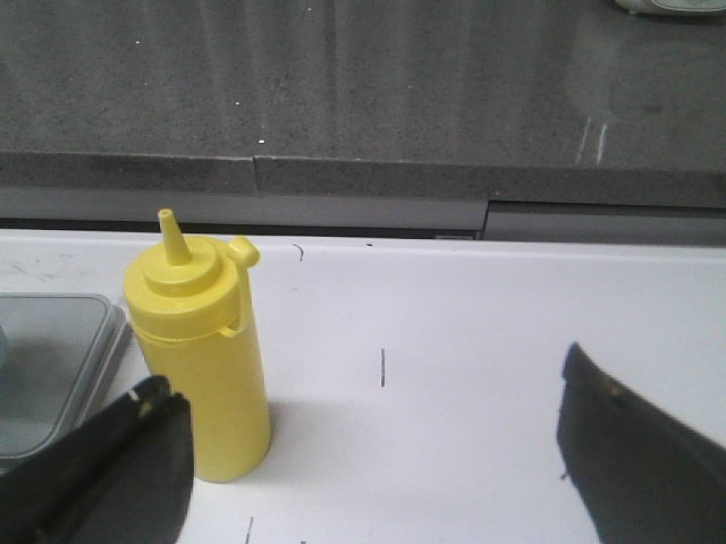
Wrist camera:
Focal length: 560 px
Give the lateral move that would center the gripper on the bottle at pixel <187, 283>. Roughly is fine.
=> 3 in to the left
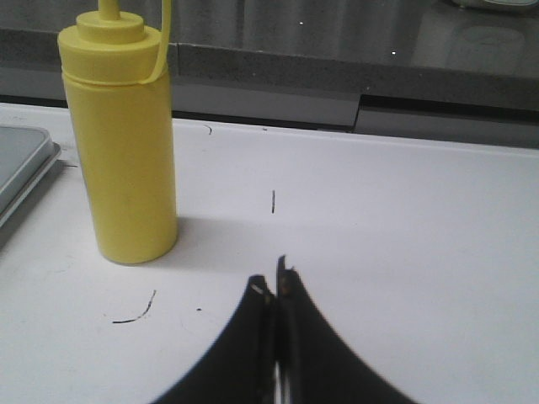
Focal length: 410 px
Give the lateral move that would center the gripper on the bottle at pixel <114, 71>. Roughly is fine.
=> 3 in to the left
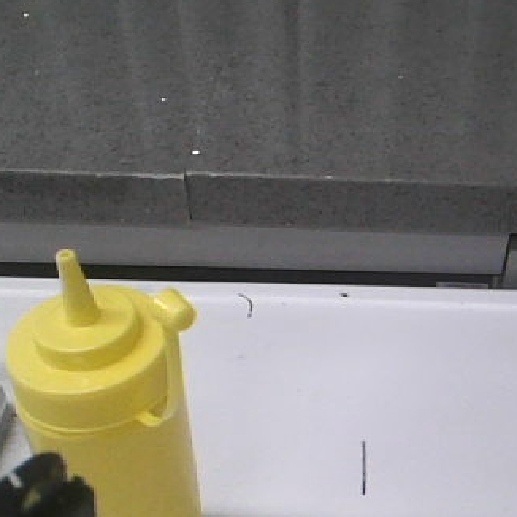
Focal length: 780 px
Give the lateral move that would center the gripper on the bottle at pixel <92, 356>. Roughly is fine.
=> 3 in to the left
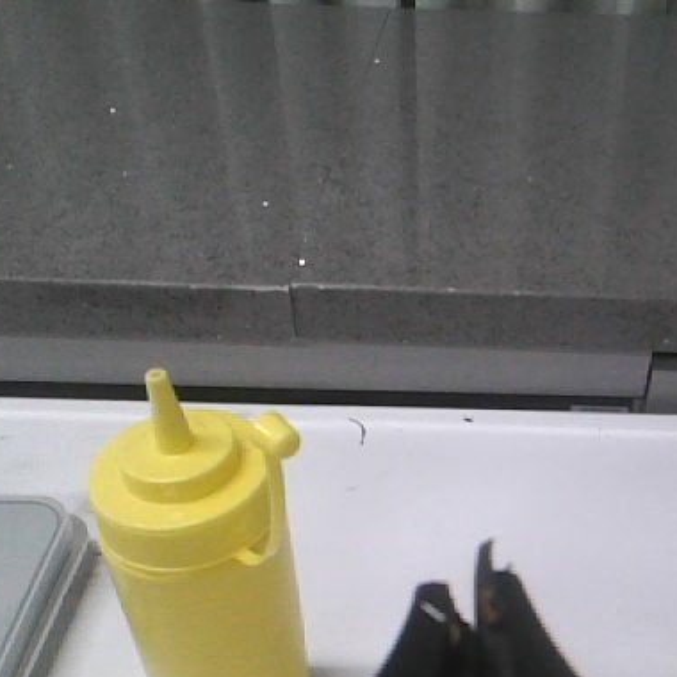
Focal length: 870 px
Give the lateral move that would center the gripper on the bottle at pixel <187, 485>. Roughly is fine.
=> 3 in to the left
